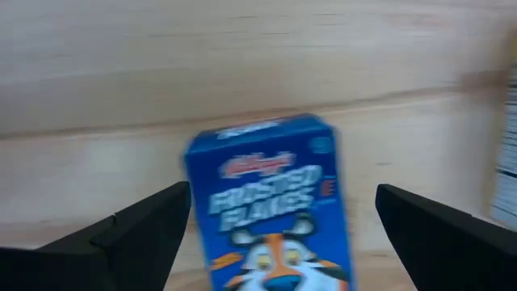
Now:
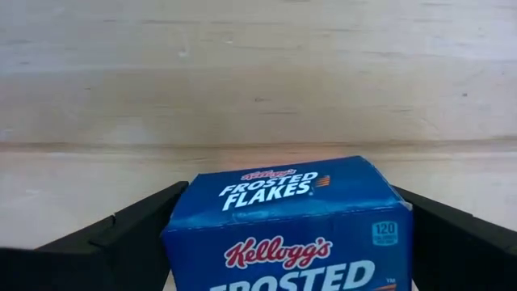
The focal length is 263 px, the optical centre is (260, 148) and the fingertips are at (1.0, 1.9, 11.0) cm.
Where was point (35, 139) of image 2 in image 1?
[60, 126]
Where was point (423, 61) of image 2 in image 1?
[329, 49]
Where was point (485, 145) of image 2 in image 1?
[377, 100]
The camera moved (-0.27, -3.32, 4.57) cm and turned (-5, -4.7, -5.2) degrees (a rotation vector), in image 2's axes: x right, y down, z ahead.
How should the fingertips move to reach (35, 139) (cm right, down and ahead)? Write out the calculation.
Same point in image 1: (60, 126)
Lens distortion: small
Corrected for the turn = (60, 126) rotated by (5, 4.7, 5.2) degrees = (93, 88)
Parallax in x = 93 − 35 = 58 px
Pixels from centre = 93 − 260 = -167 px
Depth = (focal length × move right − pixels from centre × move ahead) / parallax = (263 × (-0.27) − (-167) × 4.57) / 58 = (-71.01 − (-763.19)) / 58 = 692.18 / 58 = 11.9 cm
Right of the camera = (x − centre x) × depth / focal length = (35 − 260) × 11.9 / 263 = -10.2 cm
Down from the camera = (y − centre y) × depth / focal length = (139 − 148) × 11.9 / 263 = -0.4 cm
From the fingertips = (right, down, depth) − fingertips = (-10.2, -0.4, 11.9) − (1.0, 1.9, 11.0) = (-11.2, -2.3, 0.9) cm
Between the fingers? no
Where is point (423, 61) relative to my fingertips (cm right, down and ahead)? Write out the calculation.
Same point in image 1: (329, 49)
Lens distortion: small
Corrected for the turn = (329, 49) rotated by (5, 4.7, 5.2) degrees = (366, 27)
Parallax in x = 366 − 423 = -57 px
Pixels from centre = 366 − 260 = 106 px
Depth = (focal length × move right − pixels from centre × move ahead) / parallax = (263 × (-0.27) − 106 × 4.57) / (-57) = (-71.01 − 484.42) / (-57) = -555.43 / (-57) = 9.7 cm
Right of the camera = (x − centre x) × depth / focal length = (423 − 260) × 9.7 / 263 = 6.0 cm
Down from the camera = (y − centre y) × depth / focal length = (61 − 148) × 9.7 / 263 = -3.2 cm
From the fingertips = (right, down, depth) − fingertips = (6.0, -3.2, 9.7) − (1.0, 1.9, 11.0) = (5.0, -5.1, -1.3) cm
Between the fingers? no
